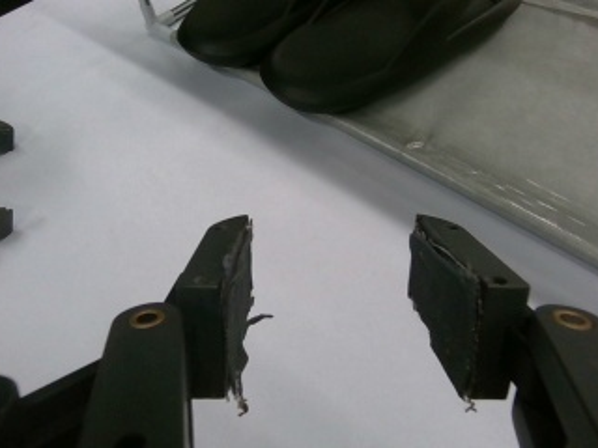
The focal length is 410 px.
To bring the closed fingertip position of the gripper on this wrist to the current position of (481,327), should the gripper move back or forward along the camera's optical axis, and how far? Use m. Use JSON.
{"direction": "back", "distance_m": 0.041}

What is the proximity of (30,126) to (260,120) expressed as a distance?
0.19m

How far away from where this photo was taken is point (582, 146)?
0.882 ft

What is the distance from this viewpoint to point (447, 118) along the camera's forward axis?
0.953 feet

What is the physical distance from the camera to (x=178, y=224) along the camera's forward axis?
0.854 ft

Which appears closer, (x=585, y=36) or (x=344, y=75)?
(x=344, y=75)

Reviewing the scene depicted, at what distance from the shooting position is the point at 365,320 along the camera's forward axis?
0.22 metres

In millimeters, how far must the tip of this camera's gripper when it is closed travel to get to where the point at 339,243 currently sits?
134

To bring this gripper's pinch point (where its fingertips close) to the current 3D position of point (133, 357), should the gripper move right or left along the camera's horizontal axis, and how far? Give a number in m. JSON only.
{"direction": "left", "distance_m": 0.033}

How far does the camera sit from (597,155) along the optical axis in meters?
0.26

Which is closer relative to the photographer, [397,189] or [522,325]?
[522,325]

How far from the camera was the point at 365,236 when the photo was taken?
24.7 centimetres

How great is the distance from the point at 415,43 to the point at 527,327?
0.853 ft

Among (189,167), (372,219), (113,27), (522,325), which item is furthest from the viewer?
(113,27)

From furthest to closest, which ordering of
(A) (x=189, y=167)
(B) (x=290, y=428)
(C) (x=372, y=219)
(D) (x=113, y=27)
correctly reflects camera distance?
1. (D) (x=113, y=27)
2. (A) (x=189, y=167)
3. (C) (x=372, y=219)
4. (B) (x=290, y=428)

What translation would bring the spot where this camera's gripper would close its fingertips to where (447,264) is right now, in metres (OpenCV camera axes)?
(0.021, 0.002, -0.032)

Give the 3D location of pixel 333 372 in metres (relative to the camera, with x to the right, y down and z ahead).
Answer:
(0.018, 0.075, 0.206)

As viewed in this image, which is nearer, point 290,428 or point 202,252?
point 202,252

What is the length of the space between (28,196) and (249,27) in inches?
8.01

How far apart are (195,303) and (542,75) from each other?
33.7 centimetres

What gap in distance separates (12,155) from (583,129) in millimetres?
413

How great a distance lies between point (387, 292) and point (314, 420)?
0.254 feet

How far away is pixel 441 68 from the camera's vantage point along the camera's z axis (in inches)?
12.58

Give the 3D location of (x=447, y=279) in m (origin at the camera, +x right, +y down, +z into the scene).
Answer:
(0.029, 0.011, 0.081)

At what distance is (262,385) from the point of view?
0.20 meters

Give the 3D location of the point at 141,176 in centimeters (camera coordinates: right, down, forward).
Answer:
(-11.1, -3.4, 28.5)

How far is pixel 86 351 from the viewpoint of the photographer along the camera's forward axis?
8.67 inches
